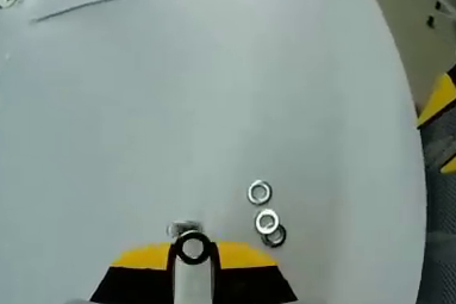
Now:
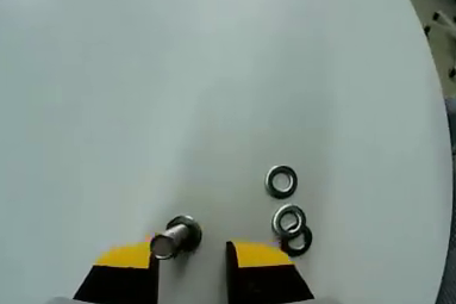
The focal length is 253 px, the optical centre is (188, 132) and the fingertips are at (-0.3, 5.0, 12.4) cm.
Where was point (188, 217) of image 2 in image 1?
[192, 224]
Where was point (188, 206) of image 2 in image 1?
[192, 216]
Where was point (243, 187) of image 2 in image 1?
[232, 199]
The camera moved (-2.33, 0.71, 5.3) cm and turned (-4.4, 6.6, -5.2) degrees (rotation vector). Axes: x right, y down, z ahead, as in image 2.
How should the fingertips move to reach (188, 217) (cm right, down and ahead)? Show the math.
Match in image 1: (192, 224)
Lens distortion: small
Corrected for the turn = (192, 224) rotated by (4.4, -6.6, 5.2) degrees = (156, 202)
Shift in x = 156 - 188 = -32 px
Pixels from centre = 156 - 188 = -32 px
Depth = (focal length * move right - pixels from centre * move ahead) / shift = (253 * (-2.33) - (-32) * 5.3) / (-32) = (-589.49 - (-169.6)) / (-32) = -419.89 / (-32) = 13.1 cm
Right of the camera ≈ 0.0 cm
Down from the camera ≈ 4.6 cm
From the fingertips = (right, down, depth) - fingertips = (0.0, 4.6, 13.1) - (-0.3, 5.0, 12.4) = (0.3, -0.4, 0.7) cm
Between the fingers? maybe
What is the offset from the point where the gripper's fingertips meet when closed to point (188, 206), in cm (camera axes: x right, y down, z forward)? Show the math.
Match in image 1: (192, 216)
Lens distortion: small
Corrected for the turn = (192, 216) rotated by (4.4, -6.6, 5.2) degrees = (156, 194)
Shift in x = 156 - 188 = -32 px
Pixels from centre = 156 - 188 = -32 px
Depth = (focal length * move right - pixels from centre * move ahead) / shift = (253 * (-2.33) - (-32) * 5.3) / (-32) = (-589.49 - (-169.6)) / (-32) = -419.89 / (-32) = 13.1 cm
Right of the camera ≈ 0.0 cm
Down from the camera ≈ 4.0 cm
From the fingertips = (right, down, depth) - fingertips = (0.0, 4.0, 13.1) - (-0.3, 5.0, 12.4) = (0.3, -1.0, 0.7) cm
Between the fingers? maybe
